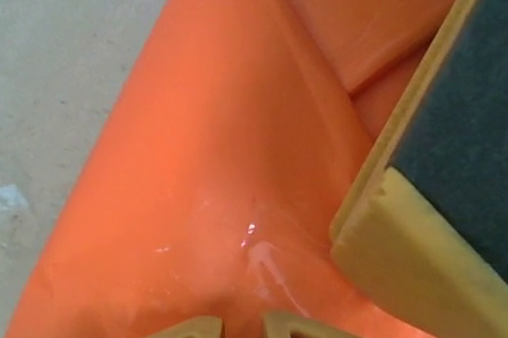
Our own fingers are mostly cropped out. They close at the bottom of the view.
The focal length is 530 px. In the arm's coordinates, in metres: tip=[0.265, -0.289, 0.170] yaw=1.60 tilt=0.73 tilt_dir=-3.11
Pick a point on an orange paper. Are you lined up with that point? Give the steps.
Orange paper: pixel (201, 133)
Where the gripper would land if lowered straight down: (240, 334)
Error right in the picture ≈ -0.008 m
Error up in the picture ≈ 0.036 m
Picture right, in the arm's axes = (cos(yaw), sin(yaw)) = (cos(1.60), sin(1.60)) = (-0.029, 1.000)
Picture up, in the arm's axes = (-sin(yaw), cos(yaw)) = (-1.000, -0.029)
Move = error right · picture right + error up · picture up = -0.008 · (-0.029, 1.000) + 0.036 · (-1.000, -0.029) = (-0.036, -0.009) m
New position = tip + move = (0.265, -0.289) + (-0.036, -0.009) = (0.229, -0.298) m
Distance to move = √((-0.036)² + (-0.009)²) = 0.037 m
Lined up (within 0.02 m)? 0.037 ≥ 0.02, so no
